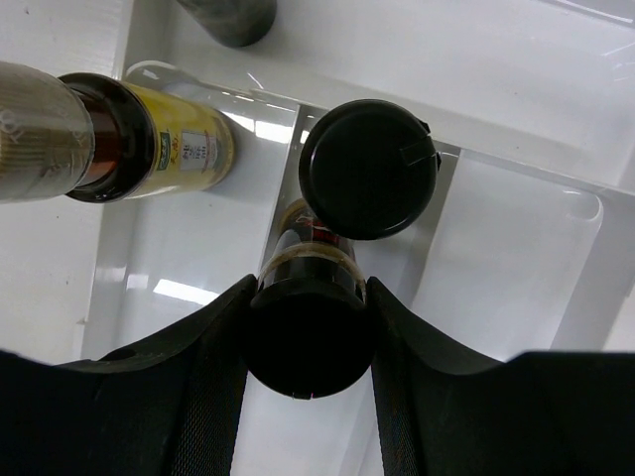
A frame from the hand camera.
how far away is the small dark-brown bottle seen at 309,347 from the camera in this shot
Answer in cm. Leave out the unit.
10.8
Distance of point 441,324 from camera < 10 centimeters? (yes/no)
No.
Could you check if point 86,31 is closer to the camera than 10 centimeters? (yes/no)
No.
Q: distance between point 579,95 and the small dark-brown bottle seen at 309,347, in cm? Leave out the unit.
20.6
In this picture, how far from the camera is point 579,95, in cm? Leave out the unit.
21.0
